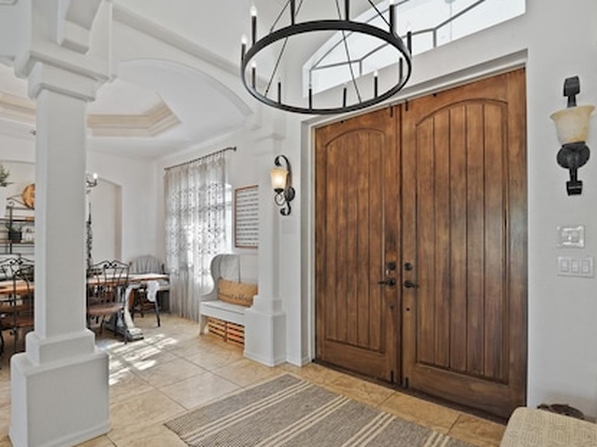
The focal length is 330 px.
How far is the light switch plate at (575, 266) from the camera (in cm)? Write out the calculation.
Edges: (557, 266), (593, 267)
Actual size ~ 21.3 cm
Size in the image = sqrt((593 - 557)**2 + (267 - 266)**2) = 36 px
Depth = focal length * actual size / size in the image = 330 * 21.3 / 36 = 195.2 cm
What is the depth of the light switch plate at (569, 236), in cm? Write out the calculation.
Edges: (558, 236), (585, 236)
Actual size ~ 15.8 cm
Size in the image = 585 - 558 = 27 px
Depth = focal length * actual size / size in the image = 330 * 15.8 / 27 = 193.1 cm
